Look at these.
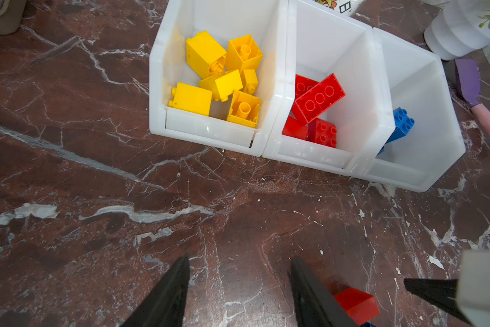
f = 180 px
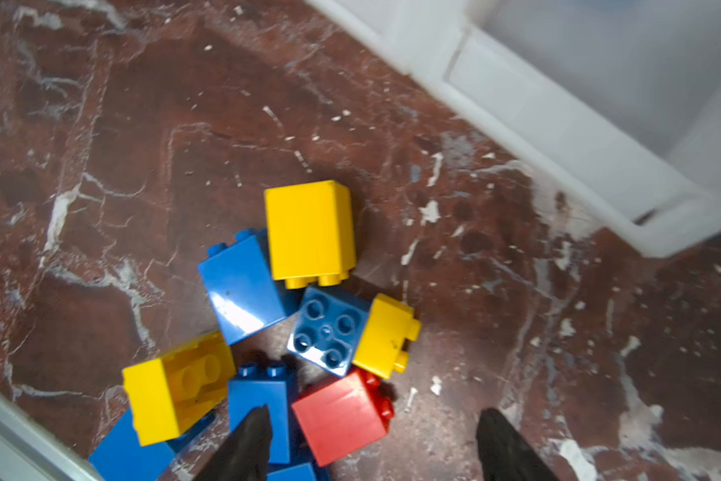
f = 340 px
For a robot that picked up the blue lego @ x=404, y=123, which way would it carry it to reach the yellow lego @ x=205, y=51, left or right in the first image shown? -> left
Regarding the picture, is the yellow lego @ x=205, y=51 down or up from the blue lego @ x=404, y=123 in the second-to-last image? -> up
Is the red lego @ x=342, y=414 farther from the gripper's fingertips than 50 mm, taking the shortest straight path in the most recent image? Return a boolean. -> true
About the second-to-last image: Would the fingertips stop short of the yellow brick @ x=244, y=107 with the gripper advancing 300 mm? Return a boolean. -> false
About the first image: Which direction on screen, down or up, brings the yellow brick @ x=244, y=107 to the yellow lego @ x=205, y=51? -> up
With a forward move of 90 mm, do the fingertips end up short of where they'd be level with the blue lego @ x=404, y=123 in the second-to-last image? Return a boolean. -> true
